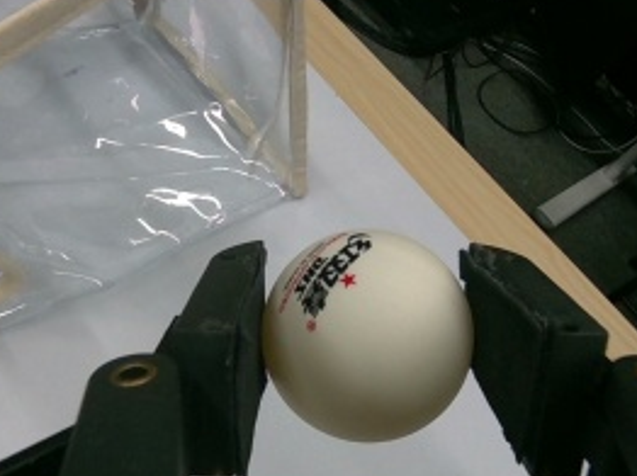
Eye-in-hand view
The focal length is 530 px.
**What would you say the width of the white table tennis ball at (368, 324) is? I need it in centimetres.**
Best guess: 3.6 cm.

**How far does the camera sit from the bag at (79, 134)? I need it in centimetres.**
35.1 cm.

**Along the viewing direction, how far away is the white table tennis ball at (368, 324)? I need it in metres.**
Depth: 0.085 m.

